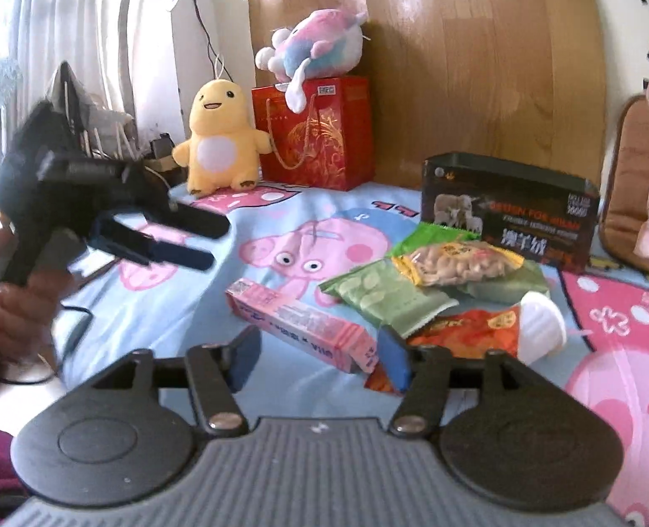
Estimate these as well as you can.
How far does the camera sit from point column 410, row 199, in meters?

Point column 410, row 199 sits about 0.462m away.

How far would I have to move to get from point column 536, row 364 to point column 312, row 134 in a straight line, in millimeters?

Approximately 478mm.

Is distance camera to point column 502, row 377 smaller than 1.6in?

no

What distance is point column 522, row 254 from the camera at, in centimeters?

That's 28.1cm.

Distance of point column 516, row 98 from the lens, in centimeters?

The camera is 36.0cm from point column 516, row 98.

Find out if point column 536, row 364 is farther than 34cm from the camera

no

